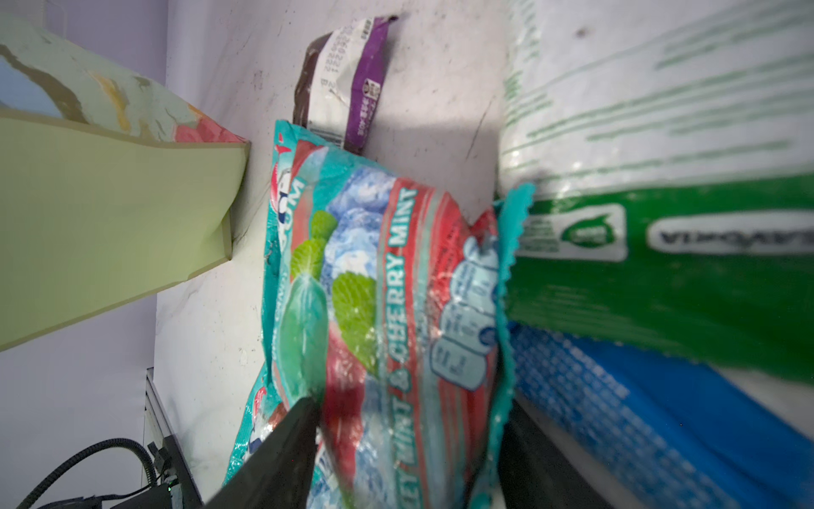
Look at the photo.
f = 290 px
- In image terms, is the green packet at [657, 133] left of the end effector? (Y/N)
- N.
